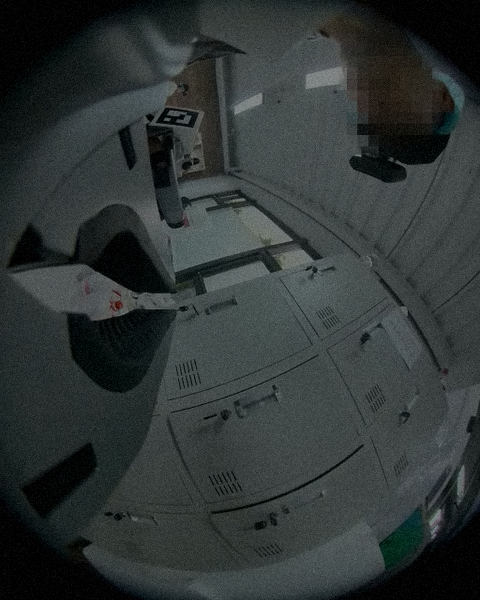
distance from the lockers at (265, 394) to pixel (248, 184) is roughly 3.8 meters
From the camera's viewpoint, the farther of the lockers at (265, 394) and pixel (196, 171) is pixel (196, 171).
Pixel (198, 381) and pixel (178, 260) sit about 1.8 meters from each other.
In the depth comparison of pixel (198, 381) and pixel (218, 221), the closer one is pixel (198, 381).
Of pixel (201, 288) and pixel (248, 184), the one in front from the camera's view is pixel (201, 288).
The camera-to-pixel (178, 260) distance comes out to 1.8 meters.
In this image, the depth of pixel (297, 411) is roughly 0.3 meters.
